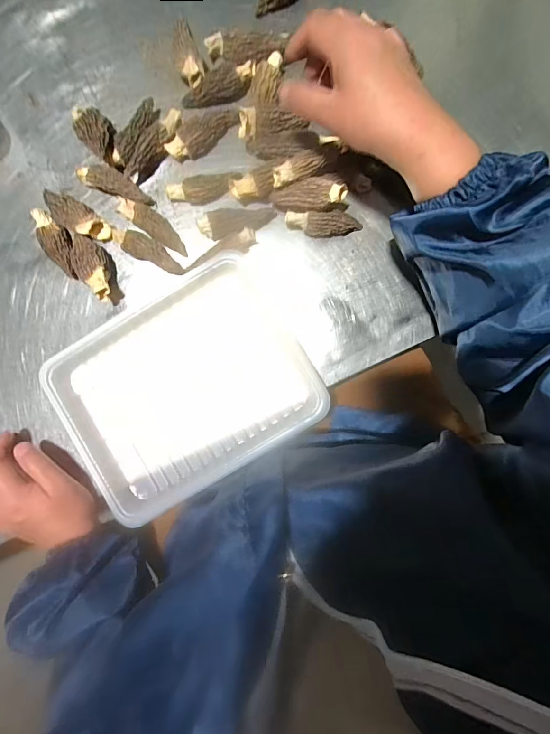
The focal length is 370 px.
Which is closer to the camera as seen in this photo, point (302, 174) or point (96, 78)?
point (302, 174)

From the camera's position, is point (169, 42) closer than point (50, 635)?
No

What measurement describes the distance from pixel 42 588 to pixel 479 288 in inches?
18.49

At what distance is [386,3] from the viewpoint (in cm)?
53.4

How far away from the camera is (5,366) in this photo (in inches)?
17.11

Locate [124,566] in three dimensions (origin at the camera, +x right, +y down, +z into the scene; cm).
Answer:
(-15.7, 20.7, 39.0)

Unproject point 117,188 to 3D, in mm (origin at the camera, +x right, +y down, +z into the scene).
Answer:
(-171, -195, 409)

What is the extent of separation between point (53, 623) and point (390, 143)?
49.9 cm

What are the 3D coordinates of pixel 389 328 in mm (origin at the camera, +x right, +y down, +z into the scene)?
(126, -43, 414)

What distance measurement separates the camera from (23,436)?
0.425 metres

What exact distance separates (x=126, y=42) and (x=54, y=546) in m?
0.563

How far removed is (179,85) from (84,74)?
0.117 meters

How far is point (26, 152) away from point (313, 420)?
0.452m

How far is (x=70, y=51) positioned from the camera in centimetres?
43.6

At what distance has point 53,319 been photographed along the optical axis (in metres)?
0.432

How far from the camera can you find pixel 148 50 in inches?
17.05

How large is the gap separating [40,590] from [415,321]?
464 mm

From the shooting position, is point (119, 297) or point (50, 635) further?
point (119, 297)

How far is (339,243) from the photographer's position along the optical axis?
419mm

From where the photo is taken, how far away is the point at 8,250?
442 mm

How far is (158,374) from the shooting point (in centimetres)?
43.1
